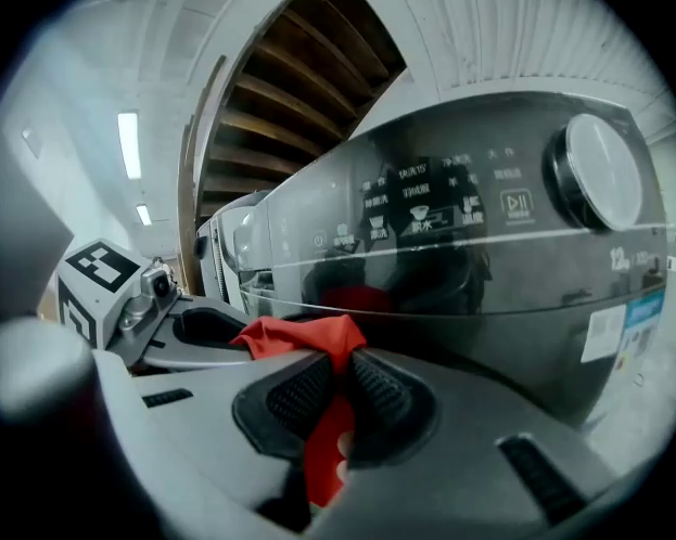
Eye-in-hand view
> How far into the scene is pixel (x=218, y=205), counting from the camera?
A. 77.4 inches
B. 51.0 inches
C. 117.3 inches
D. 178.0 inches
B.
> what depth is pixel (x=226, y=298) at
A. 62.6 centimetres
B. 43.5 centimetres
A.
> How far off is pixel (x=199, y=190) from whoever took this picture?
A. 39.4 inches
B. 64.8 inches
A.
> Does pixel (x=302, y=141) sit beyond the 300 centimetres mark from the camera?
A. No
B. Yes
A.
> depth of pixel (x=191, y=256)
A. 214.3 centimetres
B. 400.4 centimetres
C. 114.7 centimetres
C.
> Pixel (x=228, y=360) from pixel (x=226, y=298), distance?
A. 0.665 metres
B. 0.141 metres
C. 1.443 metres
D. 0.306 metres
A.
